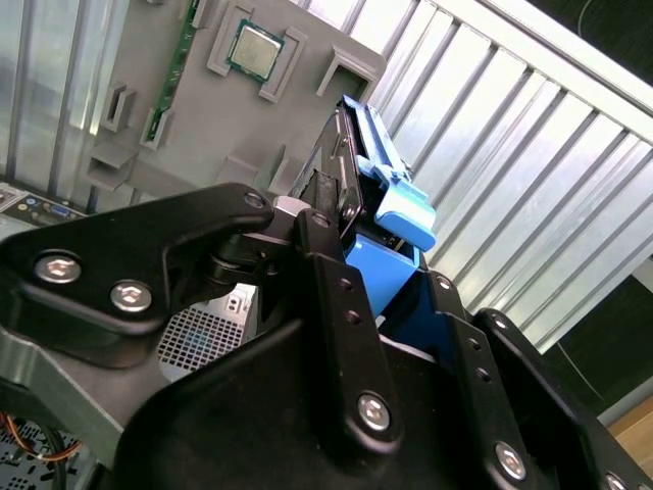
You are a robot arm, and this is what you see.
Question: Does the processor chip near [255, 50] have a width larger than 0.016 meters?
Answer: Yes

